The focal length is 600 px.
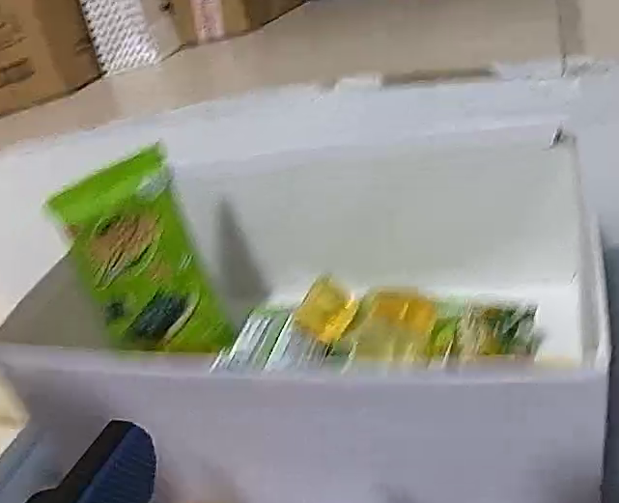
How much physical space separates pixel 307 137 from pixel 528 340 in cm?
25.4

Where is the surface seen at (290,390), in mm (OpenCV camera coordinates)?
(-7, 47, 197)

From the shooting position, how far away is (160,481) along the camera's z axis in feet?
0.90

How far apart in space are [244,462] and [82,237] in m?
0.17

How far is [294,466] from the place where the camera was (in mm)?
226

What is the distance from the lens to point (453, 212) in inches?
14.39

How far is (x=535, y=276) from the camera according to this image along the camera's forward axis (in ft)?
1.22

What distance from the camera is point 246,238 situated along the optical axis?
0.43 m

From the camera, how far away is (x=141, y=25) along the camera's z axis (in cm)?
79.3

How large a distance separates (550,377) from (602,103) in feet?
0.99

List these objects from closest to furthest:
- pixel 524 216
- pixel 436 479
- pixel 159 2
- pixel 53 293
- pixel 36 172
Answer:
pixel 436 479 → pixel 53 293 → pixel 524 216 → pixel 36 172 → pixel 159 2

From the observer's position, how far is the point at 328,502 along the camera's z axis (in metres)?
0.24

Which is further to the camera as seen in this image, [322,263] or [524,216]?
[322,263]

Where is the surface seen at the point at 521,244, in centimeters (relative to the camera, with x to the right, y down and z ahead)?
(13.5, -0.4, 36.2)

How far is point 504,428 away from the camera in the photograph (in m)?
0.18

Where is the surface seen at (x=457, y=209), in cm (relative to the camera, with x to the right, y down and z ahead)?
(9.2, -2.7, 36.4)

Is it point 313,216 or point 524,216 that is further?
point 313,216

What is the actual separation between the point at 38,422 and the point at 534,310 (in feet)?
0.99

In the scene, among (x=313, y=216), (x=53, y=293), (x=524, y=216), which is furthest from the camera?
(x=313, y=216)

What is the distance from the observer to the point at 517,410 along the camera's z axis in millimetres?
173

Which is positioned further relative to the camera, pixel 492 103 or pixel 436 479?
pixel 492 103

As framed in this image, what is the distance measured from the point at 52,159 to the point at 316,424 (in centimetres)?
54.0

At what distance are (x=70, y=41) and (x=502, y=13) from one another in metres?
0.61
